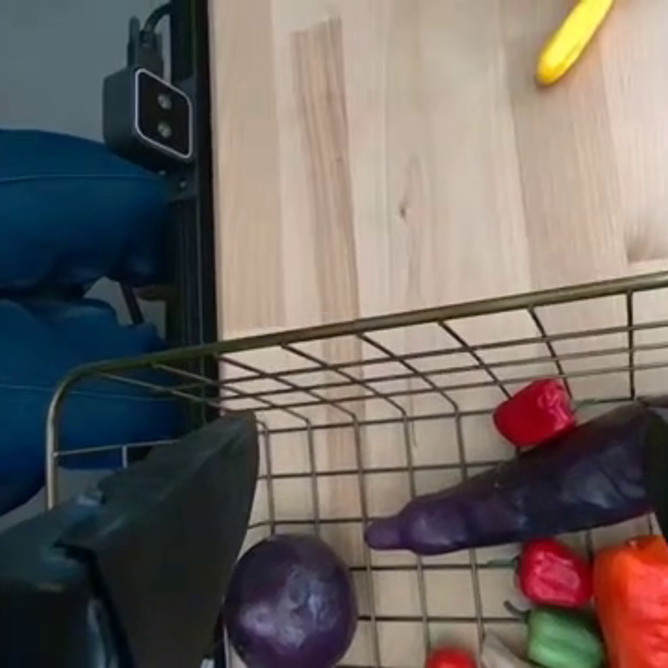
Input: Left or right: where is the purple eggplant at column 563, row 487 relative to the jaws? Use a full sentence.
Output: From the hand's current position, the purple eggplant at column 563, row 487 is to the right.
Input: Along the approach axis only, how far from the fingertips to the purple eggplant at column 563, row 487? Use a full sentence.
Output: The approach depth from the fingertips to the purple eggplant at column 563, row 487 is about 120 mm.
